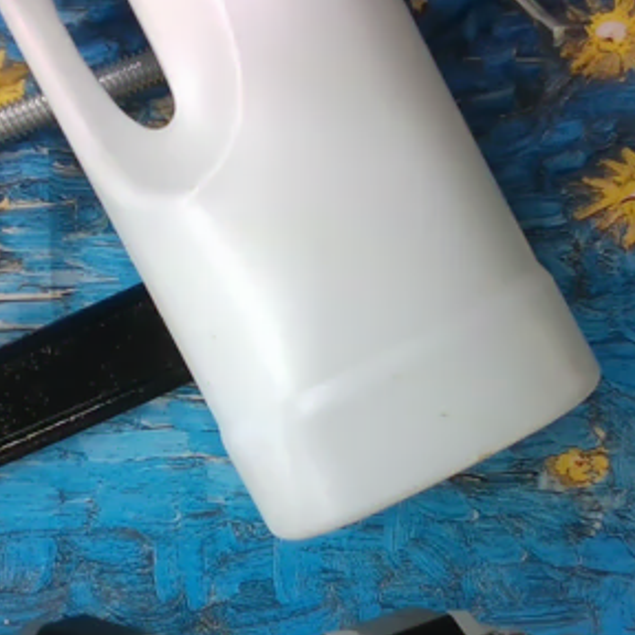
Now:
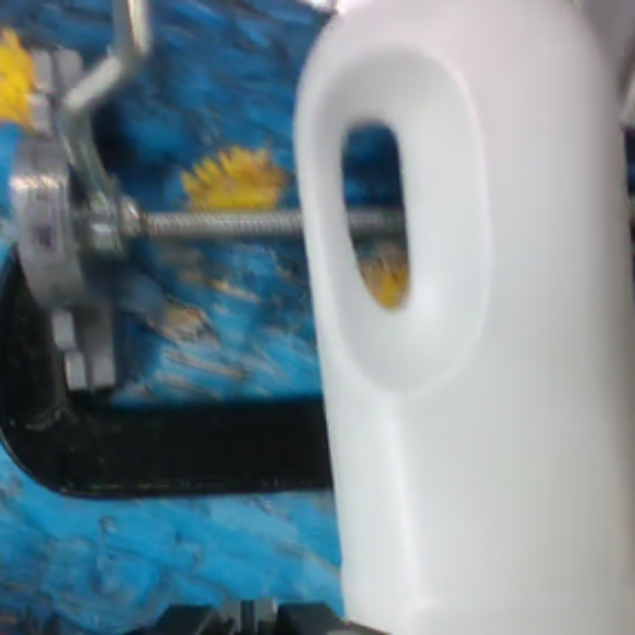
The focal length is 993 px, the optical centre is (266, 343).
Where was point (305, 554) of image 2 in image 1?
[206, 459]
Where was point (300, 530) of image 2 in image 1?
[190, 433]
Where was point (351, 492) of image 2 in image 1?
[188, 328]
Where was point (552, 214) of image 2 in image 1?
out of view
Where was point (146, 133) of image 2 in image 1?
out of view
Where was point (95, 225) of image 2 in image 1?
out of view
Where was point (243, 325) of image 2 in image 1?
[43, 239]
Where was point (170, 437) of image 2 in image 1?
[7, 385]
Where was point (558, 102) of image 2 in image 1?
out of view
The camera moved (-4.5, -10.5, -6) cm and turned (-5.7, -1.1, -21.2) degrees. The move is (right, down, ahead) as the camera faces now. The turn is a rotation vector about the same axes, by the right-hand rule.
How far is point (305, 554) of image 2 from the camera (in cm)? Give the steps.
Match in image 1: (206, 459)
Lens distortion: small
Corrected for the turn = (206, 459) rotated by (5.7, 1.1, 21.2) degrees = (205, 336)
Disparity in y = 336 - 554 = -218 px
Pixels from centre = 336 - 343 = -7 px
Depth = (focal length * move down - pixels from centre * move ahead) / disparity = (993 * (-10.5) - (-7) * (-6)) / (-218) = (-10426.5 - 42) / (-218) = -10468.5 / (-218) = 48.0 cm
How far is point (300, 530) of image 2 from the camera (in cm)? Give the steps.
Match in image 1: (190, 433)
Lens distortion: small
Corrected for the turn = (190, 433) rotated by (5.7, 1.1, 21.2) degrees = (200, 306)
Disparity in y = 306 - 530 = -224 px
Pixels from centre = 306 - 343 = -37 px
Depth = (focal length * move down - pixels from centre * move ahead) / disparity = (993 * (-10.5) - (-37) * (-6)) / (-224) = (-10426.5 - 222) / (-224) = -10648.5 / (-224) = 47.5 cm
